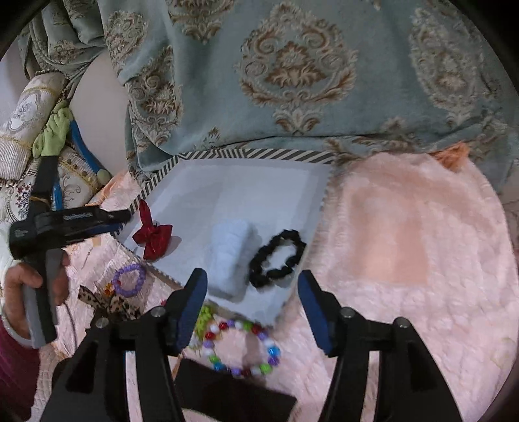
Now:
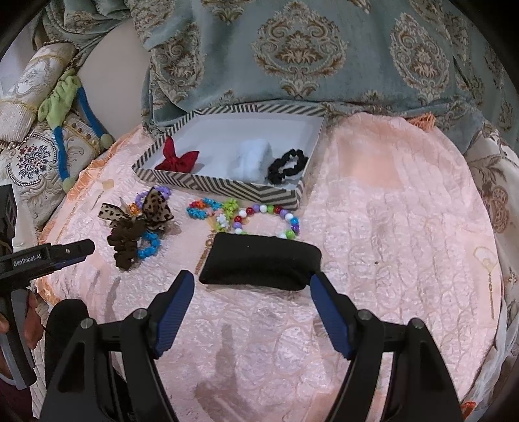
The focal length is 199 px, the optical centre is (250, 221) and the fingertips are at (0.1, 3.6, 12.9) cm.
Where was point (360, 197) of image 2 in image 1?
[371, 306]
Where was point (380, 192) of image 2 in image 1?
[399, 293]
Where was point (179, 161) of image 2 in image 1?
[154, 233]
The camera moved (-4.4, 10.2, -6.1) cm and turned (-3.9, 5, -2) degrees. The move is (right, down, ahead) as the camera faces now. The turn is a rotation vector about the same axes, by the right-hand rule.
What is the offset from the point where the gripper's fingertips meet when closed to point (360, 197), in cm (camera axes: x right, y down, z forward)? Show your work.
Same point in image 1: (371, 306)
Lens distortion: too large to triangulate
Depth by eye: about 21.8 cm
Right of the camera: about 13.6 cm
Down from the camera: about -3.0 cm
From the fingertips = (right, down, depth) - fingertips = (13.6, -3.0, 21.8) - (0.1, 3.6, 12.9) = (13.5, -6.6, 8.9) cm
Between the fingers? no
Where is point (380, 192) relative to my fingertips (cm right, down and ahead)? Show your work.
Same point in image 1: (399, 293)
Lens distortion: too large to triangulate
Depth by eye: about 21.7 cm
Right of the camera: about 16.9 cm
Down from the camera: about -3.8 cm
From the fingertips = (right, down, depth) - fingertips = (16.9, -3.8, 21.7) - (0.1, 3.6, 12.9) = (16.8, -7.4, 8.8) cm
Between the fingers? no
